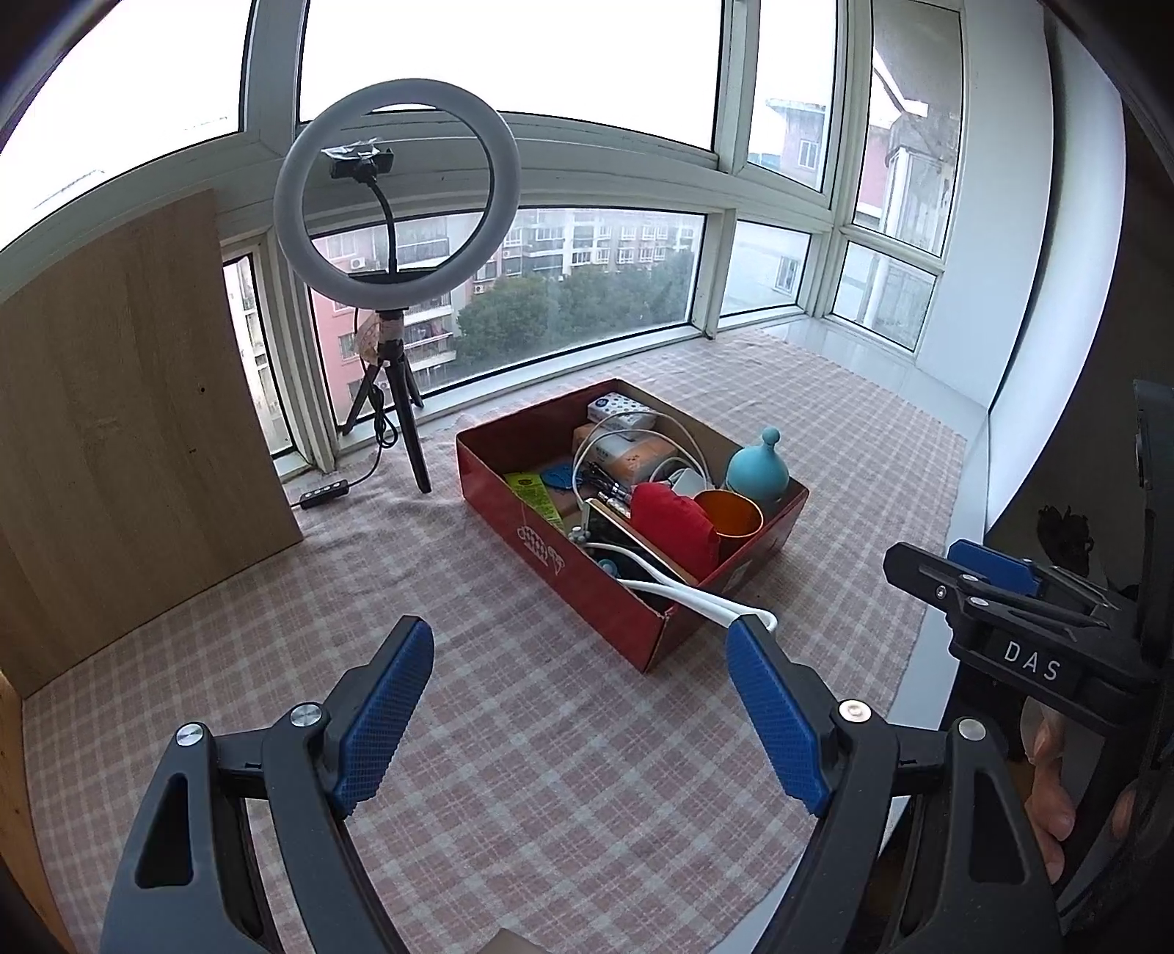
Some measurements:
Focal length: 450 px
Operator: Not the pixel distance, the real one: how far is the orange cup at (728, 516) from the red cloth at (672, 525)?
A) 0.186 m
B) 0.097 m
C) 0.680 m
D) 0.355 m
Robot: B
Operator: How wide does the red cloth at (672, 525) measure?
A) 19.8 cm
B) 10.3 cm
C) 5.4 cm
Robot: C
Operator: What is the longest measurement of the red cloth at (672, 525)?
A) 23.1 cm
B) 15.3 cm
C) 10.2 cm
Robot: C
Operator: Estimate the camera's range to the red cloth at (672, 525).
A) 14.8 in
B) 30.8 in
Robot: A
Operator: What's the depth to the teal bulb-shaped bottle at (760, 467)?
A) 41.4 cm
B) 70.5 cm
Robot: A
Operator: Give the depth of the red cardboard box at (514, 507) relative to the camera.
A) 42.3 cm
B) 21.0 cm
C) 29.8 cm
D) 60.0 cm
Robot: A
